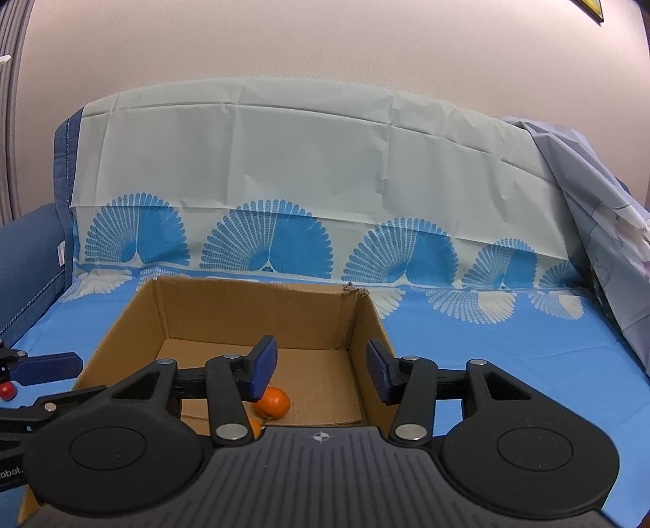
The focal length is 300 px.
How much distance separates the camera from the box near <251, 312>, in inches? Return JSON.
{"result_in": 15.4}

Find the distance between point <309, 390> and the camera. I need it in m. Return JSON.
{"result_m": 0.352}

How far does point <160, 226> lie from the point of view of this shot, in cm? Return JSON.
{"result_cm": 57.3}

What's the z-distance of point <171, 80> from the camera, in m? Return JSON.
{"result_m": 0.604}

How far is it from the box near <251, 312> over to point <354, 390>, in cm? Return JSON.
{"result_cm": 16.5}

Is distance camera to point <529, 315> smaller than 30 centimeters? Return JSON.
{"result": false}

